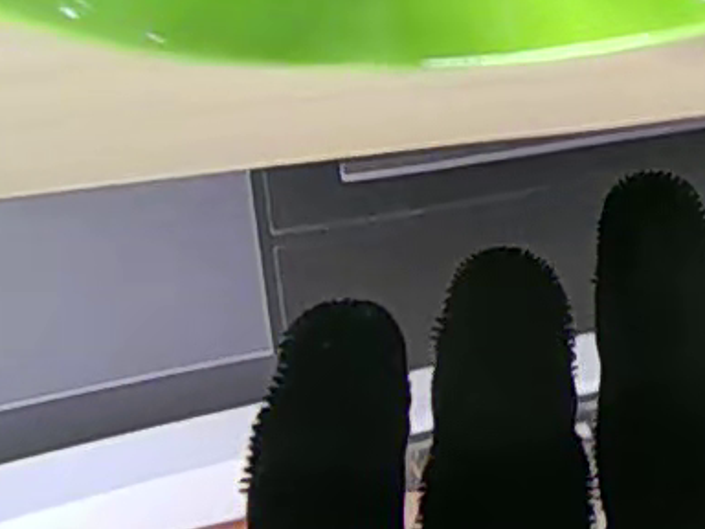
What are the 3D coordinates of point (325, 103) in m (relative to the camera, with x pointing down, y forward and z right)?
(-0.060, 0.388, -0.008)

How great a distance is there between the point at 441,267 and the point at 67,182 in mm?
175

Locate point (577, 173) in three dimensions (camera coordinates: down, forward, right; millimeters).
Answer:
(-48, 533, 120)

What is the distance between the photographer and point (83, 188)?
527 mm

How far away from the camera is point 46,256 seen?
0.529m

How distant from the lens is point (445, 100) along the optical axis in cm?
40.0

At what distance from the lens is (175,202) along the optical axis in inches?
20.91

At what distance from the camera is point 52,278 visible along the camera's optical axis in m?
0.529

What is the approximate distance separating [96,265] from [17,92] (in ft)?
0.663

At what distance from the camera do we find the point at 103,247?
1.741 feet

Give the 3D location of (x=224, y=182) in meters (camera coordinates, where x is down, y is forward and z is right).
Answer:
(-0.041, 0.531, -0.058)

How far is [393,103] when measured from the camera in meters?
0.399

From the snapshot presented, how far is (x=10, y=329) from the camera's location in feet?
1.729

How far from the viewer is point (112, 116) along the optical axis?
378 millimetres
